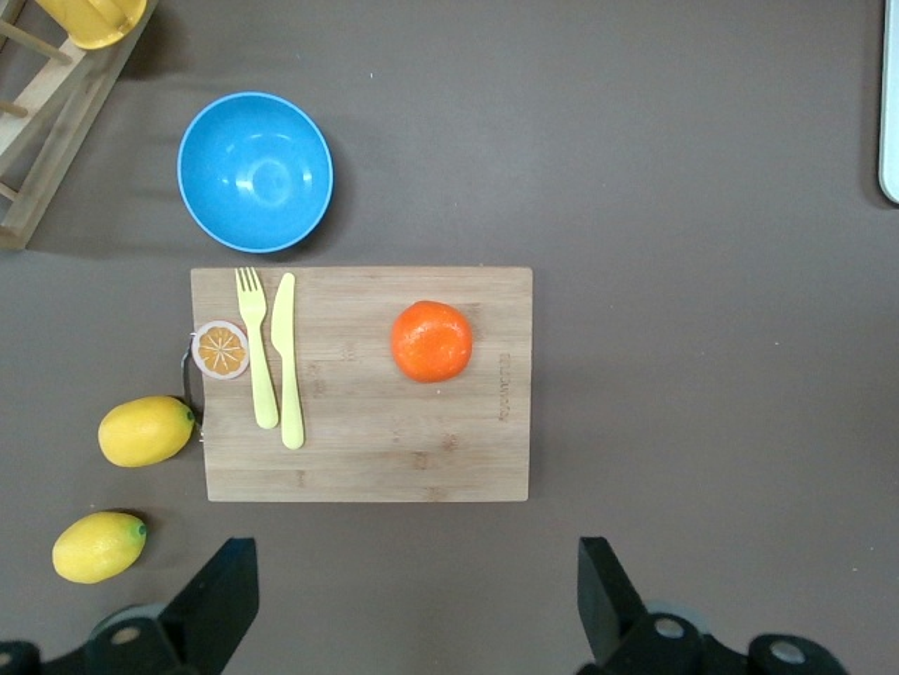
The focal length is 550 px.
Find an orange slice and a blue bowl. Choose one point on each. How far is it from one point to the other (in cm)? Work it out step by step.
Orange slice: pixel (219, 348), depth ≈ 52.7 cm
Blue bowl: pixel (254, 158), depth ≈ 50.3 cm
Offset across the image ≈ 18.1 cm
Depth offset = 52.7 - 50.3 = 2.4 cm
Distance = √(offset across the image² + depth offset²) = √(18.1² + 2.4²) = 18.3 cm
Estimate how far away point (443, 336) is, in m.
0.473
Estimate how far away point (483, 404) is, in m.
0.542
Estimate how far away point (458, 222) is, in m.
0.529
